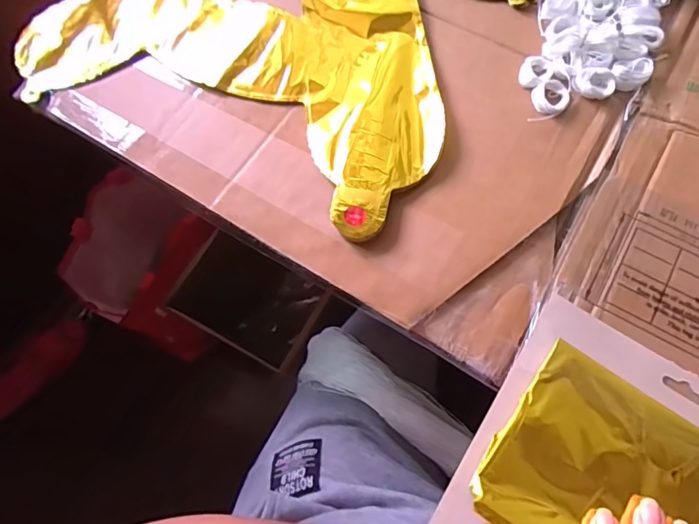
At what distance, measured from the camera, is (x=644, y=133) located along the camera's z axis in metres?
0.36

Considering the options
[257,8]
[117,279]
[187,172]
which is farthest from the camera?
[117,279]

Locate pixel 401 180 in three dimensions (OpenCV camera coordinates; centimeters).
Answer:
(4.0, -6.2, 36.8)

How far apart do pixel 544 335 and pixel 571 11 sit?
28.5 cm

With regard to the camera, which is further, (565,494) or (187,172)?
(187,172)

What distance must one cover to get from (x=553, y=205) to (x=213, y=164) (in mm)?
266

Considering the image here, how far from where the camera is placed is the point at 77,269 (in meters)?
0.90

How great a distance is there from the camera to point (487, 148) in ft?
1.22

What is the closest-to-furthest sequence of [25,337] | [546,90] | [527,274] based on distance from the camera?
[527,274], [546,90], [25,337]

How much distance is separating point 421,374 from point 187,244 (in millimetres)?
497

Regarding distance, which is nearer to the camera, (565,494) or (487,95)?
(565,494)

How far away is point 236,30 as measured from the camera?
46.1 centimetres

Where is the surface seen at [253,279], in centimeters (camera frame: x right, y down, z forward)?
(-22.2, 3.7, 123.9)

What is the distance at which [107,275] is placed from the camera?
38.87 inches

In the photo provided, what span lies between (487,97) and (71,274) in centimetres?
77.0

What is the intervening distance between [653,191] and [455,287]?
0.17 m

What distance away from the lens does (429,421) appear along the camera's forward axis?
1.678 feet

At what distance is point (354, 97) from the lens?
40.7 centimetres

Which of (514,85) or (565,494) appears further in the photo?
(514,85)

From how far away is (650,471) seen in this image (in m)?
0.27

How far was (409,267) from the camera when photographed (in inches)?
13.89

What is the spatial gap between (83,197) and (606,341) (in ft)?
2.84

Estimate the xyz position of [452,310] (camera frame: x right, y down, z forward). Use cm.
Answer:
(7.2, 3.3, 34.0)
